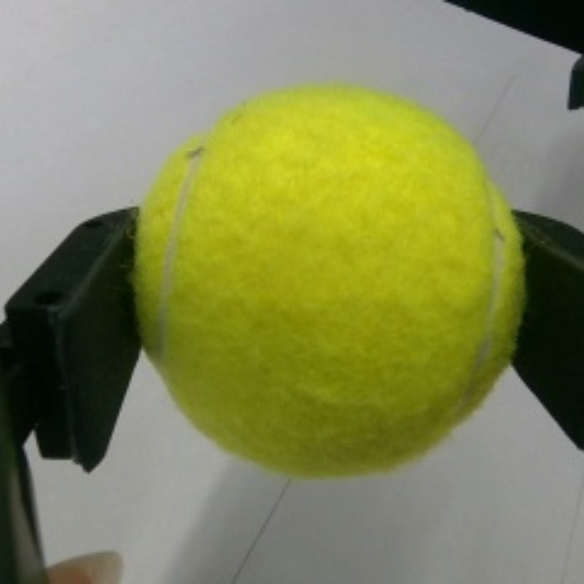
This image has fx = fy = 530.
The distance between the lens and the fuzzy yellow-green tennis ball located at (329, 285) is 0.058 m.
The width of the fuzzy yellow-green tennis ball located at (329, 285) is 0.051 m.
